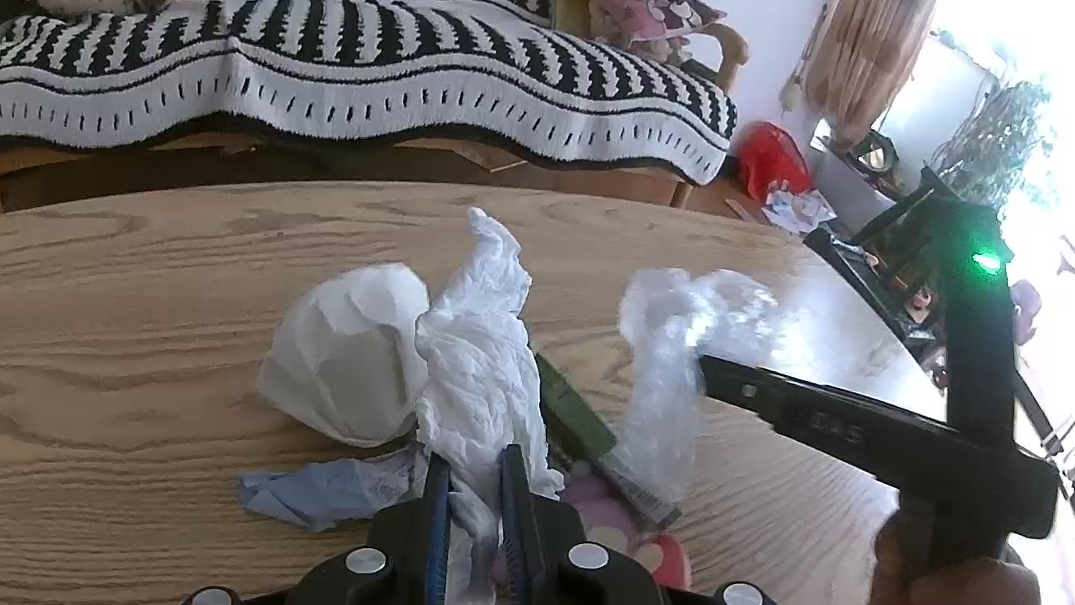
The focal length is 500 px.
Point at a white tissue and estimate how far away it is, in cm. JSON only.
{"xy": [343, 368], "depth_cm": 18.0}
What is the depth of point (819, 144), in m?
2.03
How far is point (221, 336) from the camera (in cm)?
24.0
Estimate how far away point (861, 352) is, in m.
0.39
